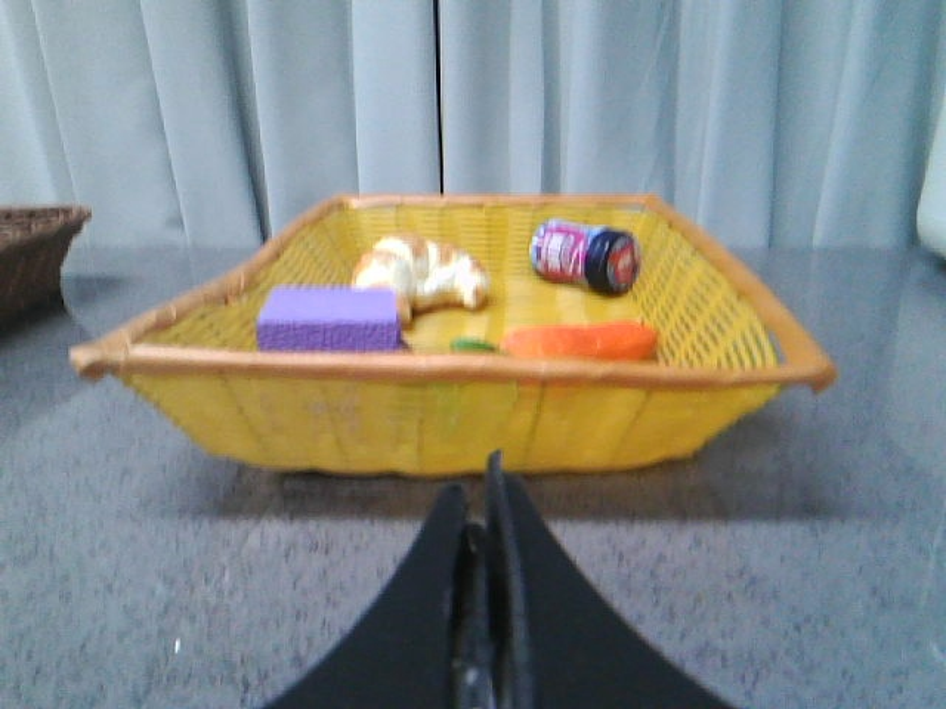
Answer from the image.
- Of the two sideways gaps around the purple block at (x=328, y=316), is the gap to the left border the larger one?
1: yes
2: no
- 2
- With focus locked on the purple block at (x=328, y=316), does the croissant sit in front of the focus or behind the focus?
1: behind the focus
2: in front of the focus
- 1
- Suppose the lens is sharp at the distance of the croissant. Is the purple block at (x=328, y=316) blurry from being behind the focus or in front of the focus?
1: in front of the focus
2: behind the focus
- 1
